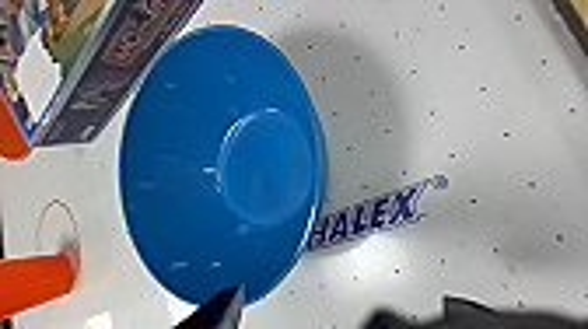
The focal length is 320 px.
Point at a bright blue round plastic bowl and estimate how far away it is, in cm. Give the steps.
Pixel: (222, 152)
Opposite edges: (120, 164), (320, 164)
Size in pixels = 320 − 120 = 200 px
True size ≈ 14.4 cm
Depth = focal length × true size ÷ size in pixels = 320 × 14.4 ÷ 200 = 23.0 cm
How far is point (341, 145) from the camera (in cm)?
19.7
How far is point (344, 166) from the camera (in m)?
0.195
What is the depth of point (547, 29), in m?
0.142
